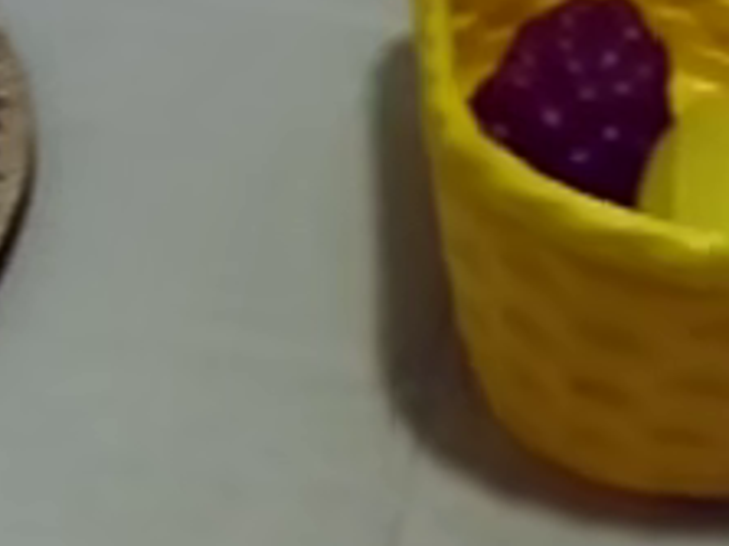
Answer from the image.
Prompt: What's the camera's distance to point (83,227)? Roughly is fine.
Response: 37 centimeters

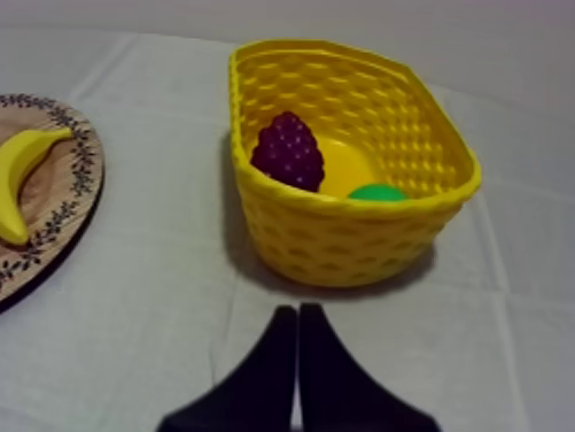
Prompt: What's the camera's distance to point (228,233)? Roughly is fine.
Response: 35 centimeters

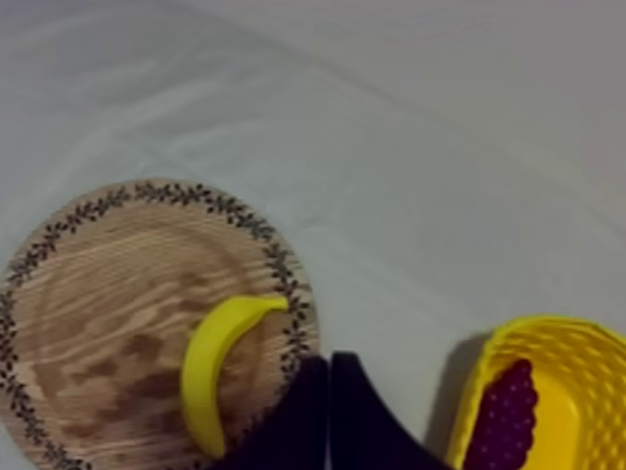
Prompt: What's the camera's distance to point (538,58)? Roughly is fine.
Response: 50 centimeters

